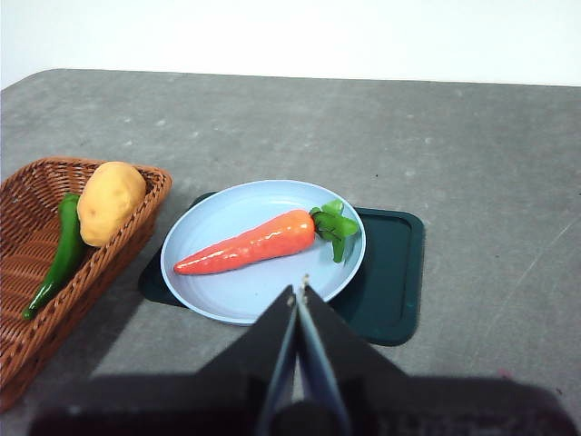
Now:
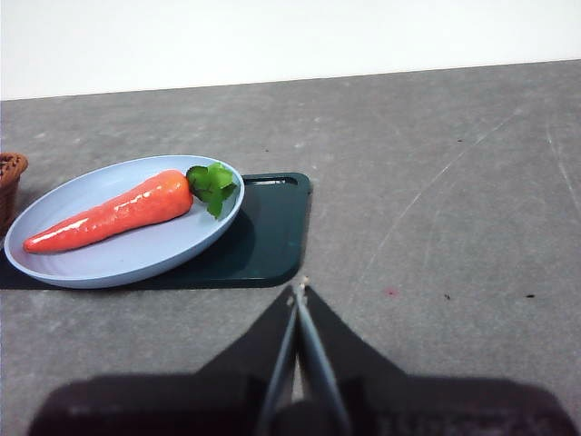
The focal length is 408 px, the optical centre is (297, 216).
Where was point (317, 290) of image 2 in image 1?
[432, 358]
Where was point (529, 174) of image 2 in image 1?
out of view
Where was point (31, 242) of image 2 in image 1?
[181, 265]
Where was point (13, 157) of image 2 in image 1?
[159, 175]
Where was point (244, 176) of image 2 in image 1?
[358, 210]
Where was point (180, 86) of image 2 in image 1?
[285, 75]
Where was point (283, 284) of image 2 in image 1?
[400, 346]
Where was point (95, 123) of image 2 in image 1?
[209, 115]
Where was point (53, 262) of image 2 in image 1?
[198, 284]
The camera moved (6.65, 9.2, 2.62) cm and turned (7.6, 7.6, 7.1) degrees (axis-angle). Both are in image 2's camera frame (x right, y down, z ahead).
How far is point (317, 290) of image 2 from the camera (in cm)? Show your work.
Same point in image 1: (432, 358)
Lens distortion: small
Without the rotation = (432, 358) rotated by (-7.6, -7.6, -7.1) degrees = (400, 400)
Shift in y = 400 − 290 = 110 px
Pixels from centre = 400 − 216 = 184 px
Depth = (focal length × move down − pixels from centre × move ahead) / shift = (408 × 9.2 − 184 × 2.62) / 110 = (3753.6 − 482.08) / 110 = 3271.52 / 110 = 29.7 cm
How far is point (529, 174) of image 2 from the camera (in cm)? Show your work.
Same point in image 1: out of view, so can't triangulate
Depth by eye ≈ 40.2 cm
